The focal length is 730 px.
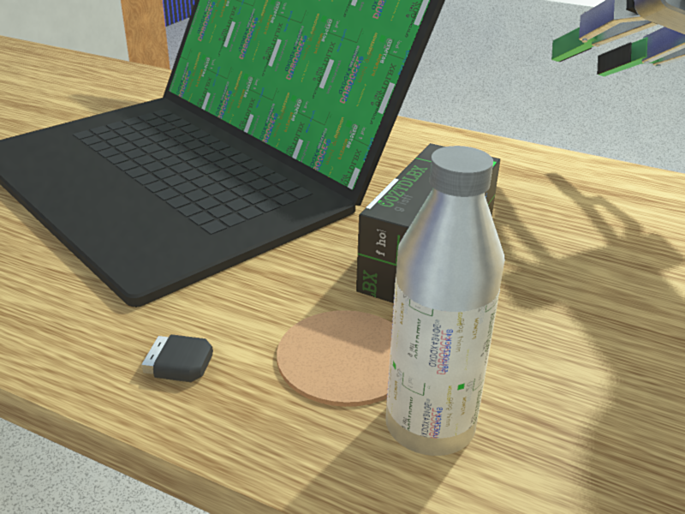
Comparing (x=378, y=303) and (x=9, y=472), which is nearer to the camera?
(x=378, y=303)

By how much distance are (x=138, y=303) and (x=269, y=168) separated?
8.87 inches

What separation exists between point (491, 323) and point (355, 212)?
296 millimetres

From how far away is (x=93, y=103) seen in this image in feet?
2.884

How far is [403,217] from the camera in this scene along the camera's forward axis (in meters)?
0.526

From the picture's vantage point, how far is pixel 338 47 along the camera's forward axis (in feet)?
2.268

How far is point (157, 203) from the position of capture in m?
0.654

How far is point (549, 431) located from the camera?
1.477 ft

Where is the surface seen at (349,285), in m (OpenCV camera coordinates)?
(0.006, 0.023, 0.575)

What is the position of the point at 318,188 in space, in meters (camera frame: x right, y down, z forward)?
(-0.022, -0.065, 0.684)

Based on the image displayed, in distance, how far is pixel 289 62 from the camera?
0.733 metres

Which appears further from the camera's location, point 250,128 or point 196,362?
point 250,128

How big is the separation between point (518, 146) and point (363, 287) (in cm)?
33.1

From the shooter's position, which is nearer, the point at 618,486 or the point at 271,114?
the point at 618,486

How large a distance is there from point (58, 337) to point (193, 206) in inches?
7.09

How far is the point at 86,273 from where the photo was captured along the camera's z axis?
58.1 cm

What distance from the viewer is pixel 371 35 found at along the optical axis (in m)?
0.666
